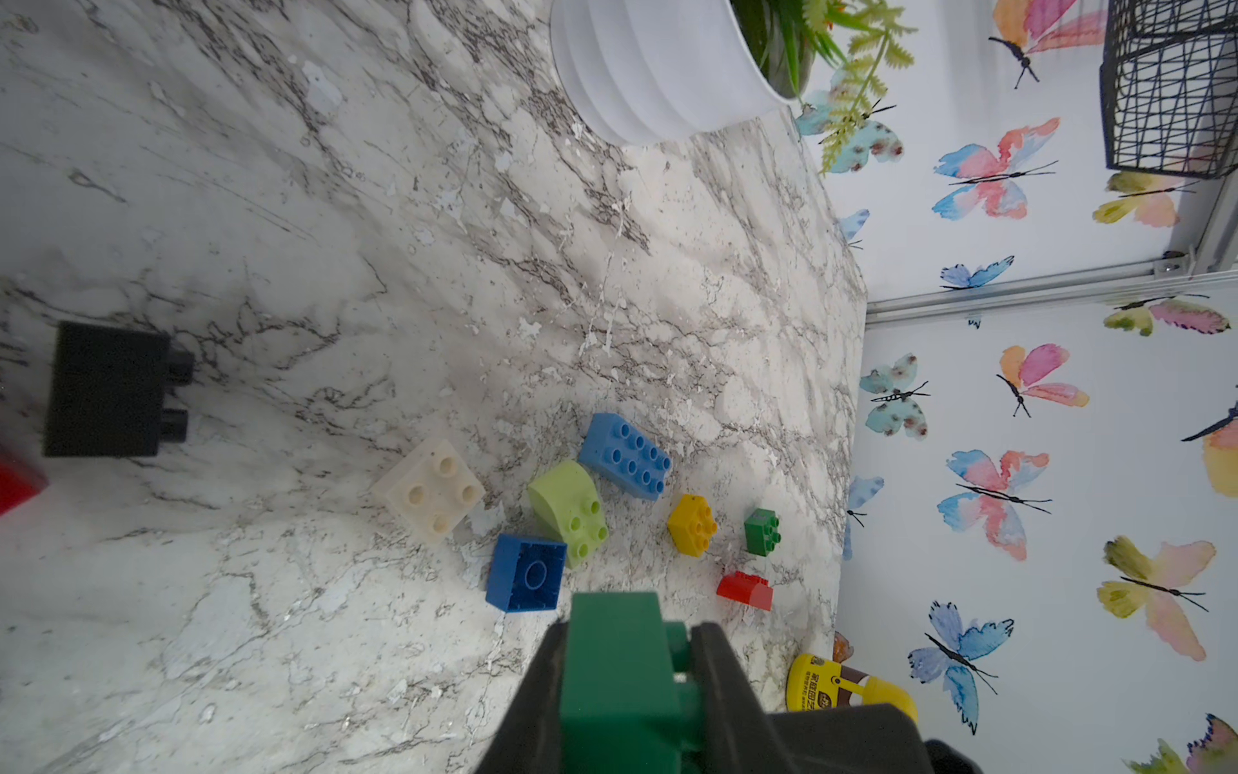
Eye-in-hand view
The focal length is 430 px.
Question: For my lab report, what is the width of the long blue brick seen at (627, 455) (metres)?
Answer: 0.036 m

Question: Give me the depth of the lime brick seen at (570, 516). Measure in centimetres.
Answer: 24.1 cm

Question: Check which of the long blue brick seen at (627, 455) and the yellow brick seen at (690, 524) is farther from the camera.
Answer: the yellow brick

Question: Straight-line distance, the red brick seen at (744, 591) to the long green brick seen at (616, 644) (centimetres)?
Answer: 34.9 cm

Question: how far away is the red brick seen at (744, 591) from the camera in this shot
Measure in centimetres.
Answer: 38.7 cm

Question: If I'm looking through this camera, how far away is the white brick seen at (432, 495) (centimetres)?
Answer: 19.6 cm

